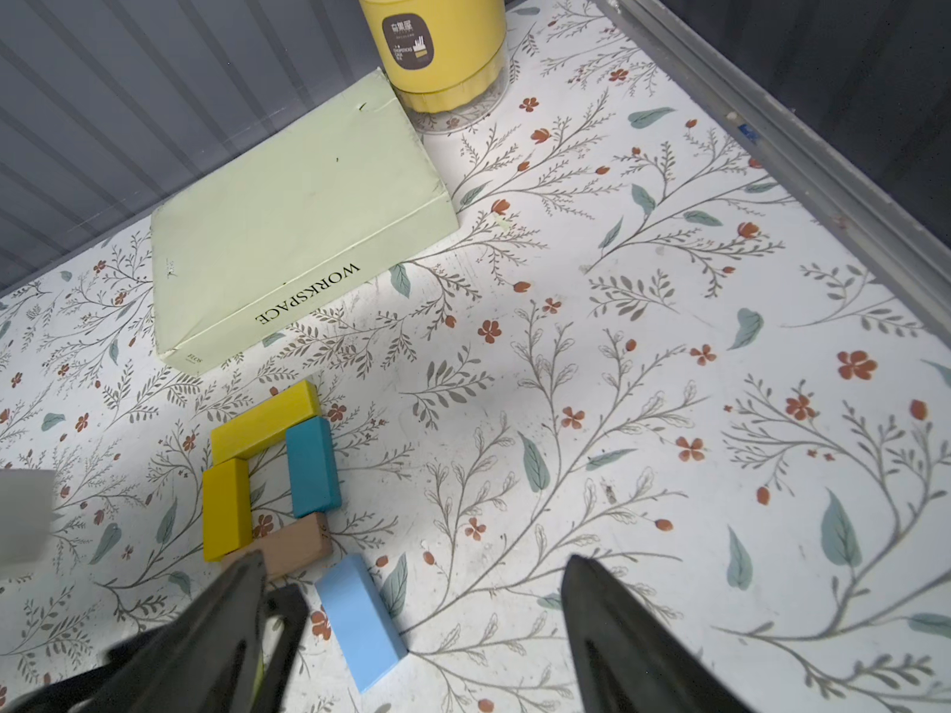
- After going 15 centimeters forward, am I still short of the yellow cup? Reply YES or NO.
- YES.
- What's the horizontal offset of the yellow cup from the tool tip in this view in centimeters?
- I'd say 0.9 centimeters right.
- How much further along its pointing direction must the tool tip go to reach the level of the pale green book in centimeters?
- Close to 30.0 centimeters.
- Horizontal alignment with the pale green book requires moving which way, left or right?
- It's left for the pale green book.
